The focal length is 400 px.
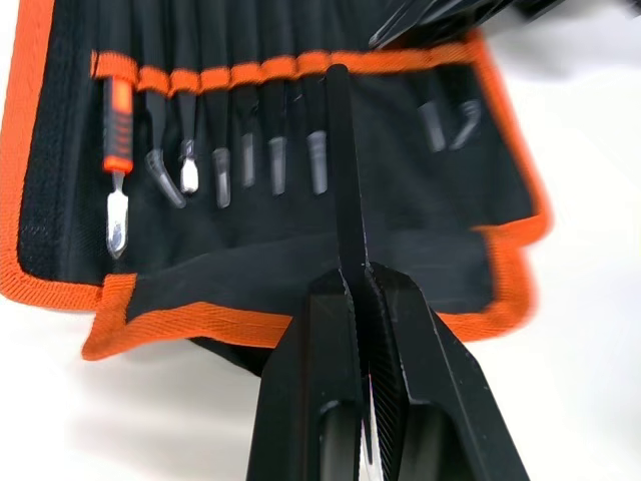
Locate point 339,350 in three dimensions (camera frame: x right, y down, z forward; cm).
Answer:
(0.3, 1.8, 6.4)

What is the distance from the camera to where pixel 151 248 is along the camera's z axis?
0.147 m

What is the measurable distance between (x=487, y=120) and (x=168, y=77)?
139mm

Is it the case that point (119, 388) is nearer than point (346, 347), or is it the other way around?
point (346, 347)

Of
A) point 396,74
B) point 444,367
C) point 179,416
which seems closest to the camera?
point 444,367

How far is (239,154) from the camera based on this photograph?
0.163 m

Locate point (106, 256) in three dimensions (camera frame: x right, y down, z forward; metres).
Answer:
(-0.079, 0.006, 0.145)

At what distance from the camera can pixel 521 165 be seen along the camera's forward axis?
157 mm

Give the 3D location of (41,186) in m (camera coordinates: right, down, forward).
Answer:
(-0.103, -0.019, 0.144)

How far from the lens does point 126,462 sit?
126mm

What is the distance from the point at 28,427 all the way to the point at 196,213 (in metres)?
0.091

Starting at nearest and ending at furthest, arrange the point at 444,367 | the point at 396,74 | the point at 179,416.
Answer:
the point at 444,367, the point at 179,416, the point at 396,74

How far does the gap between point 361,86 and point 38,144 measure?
5.17 inches

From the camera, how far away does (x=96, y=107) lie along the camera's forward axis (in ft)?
0.526

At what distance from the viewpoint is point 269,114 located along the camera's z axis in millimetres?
169

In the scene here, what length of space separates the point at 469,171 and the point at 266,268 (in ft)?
0.291

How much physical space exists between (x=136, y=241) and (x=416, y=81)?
0.135 metres

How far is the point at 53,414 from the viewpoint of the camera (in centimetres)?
13.1

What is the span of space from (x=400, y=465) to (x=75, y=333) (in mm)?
126

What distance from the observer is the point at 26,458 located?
5.01 inches

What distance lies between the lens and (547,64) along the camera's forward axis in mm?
176

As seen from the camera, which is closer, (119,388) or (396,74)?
(119,388)

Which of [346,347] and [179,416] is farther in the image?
[179,416]
